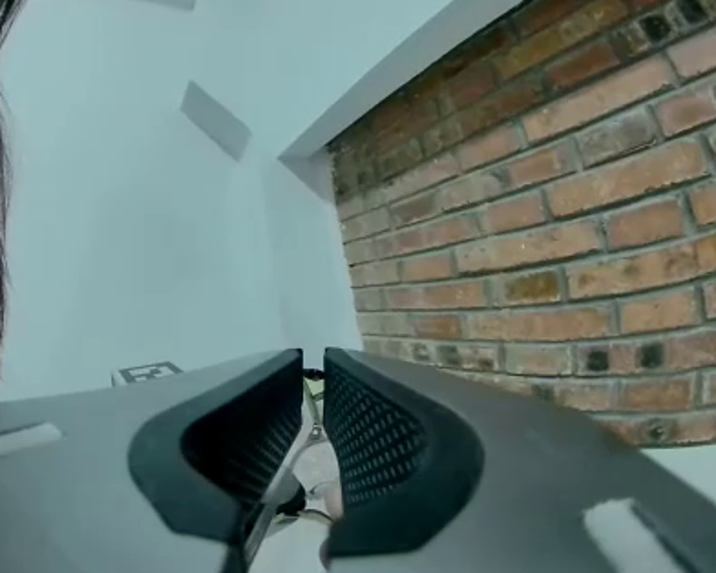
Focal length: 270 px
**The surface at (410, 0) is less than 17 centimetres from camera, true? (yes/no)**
no

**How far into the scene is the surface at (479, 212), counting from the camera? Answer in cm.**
Its depth is about 44.8 centimetres.

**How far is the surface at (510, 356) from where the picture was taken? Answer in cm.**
Maybe 45.4 centimetres.

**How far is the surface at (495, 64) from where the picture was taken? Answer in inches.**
13.7 inches, roughly.

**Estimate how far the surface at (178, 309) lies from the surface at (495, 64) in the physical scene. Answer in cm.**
It's about 81.0 centimetres.

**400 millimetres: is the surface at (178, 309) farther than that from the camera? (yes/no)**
yes

